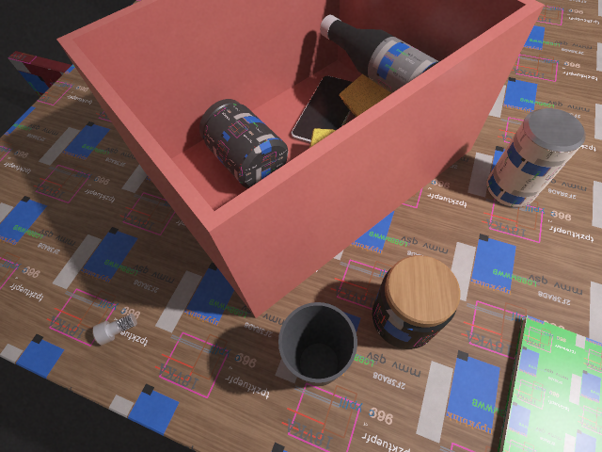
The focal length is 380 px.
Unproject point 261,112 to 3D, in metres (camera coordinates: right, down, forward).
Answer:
(-0.066, -0.188, 0.631)

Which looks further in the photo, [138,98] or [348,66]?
[348,66]

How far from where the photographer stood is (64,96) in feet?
2.228

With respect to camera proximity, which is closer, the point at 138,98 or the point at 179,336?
the point at 179,336

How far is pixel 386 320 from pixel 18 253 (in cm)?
49.9

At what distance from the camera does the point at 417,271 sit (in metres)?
0.373

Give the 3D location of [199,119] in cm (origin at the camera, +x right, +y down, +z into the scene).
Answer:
(-15.3, -16.1, 57.4)

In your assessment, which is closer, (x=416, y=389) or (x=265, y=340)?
(x=416, y=389)

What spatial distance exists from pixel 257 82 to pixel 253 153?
173mm

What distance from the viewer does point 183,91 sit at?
524 mm

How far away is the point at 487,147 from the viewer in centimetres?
57.5

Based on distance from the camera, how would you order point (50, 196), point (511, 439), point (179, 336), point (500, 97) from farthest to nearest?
1. point (500, 97)
2. point (50, 196)
3. point (179, 336)
4. point (511, 439)

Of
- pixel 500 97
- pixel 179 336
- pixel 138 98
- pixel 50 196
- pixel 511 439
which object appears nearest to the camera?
pixel 511 439

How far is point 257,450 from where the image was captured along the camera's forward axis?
395 millimetres

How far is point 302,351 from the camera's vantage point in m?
0.434

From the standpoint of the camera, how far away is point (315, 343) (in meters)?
0.441

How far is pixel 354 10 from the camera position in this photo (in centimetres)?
58.1

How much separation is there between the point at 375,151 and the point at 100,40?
32.0 centimetres

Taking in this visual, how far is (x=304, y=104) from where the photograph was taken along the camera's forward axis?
63.4 centimetres

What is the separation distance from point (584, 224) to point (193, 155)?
1.838ft

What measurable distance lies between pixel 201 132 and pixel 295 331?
32.2 cm

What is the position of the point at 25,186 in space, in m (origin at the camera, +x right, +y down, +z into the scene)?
(-0.421, -0.060, 0.582)

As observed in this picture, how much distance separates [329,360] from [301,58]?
0.470 meters
